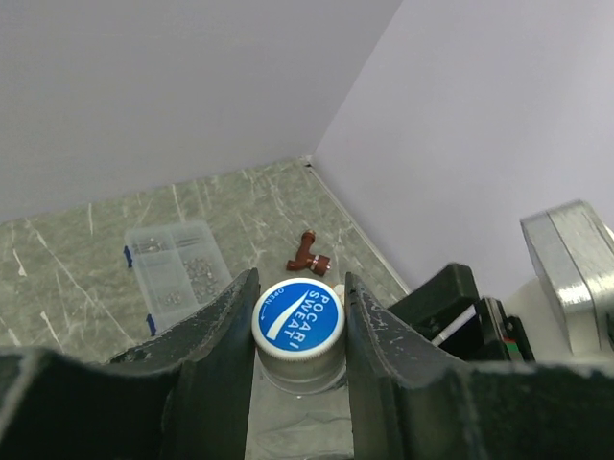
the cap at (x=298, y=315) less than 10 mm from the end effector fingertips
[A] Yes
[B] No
B
